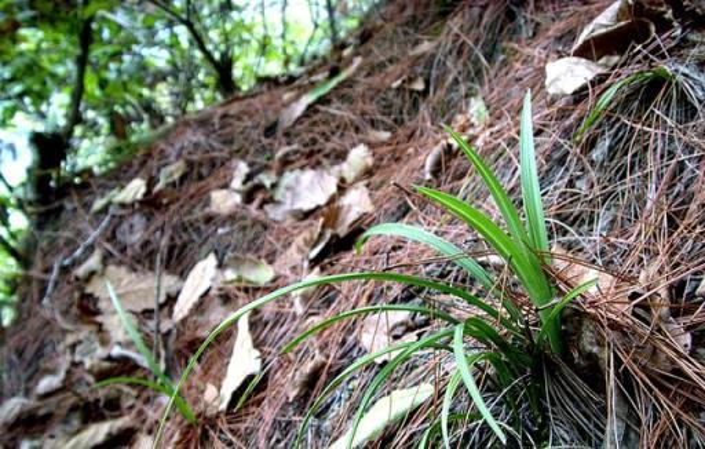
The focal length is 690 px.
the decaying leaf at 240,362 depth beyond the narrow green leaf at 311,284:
148 millimetres
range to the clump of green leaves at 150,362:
497 millimetres
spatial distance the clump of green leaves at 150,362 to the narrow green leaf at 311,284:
201 millimetres
